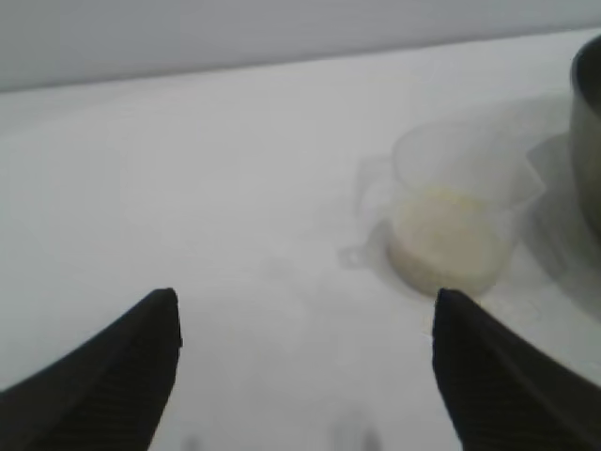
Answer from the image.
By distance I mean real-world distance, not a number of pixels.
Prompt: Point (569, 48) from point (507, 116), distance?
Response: approx 16.6 cm

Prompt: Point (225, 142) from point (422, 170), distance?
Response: approx 15.8 cm

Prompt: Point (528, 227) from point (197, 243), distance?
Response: approx 20.9 cm

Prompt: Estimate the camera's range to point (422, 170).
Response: It's about 36.0 cm away.

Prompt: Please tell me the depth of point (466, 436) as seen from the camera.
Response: It's about 10.3 cm away.

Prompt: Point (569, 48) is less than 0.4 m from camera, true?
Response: no

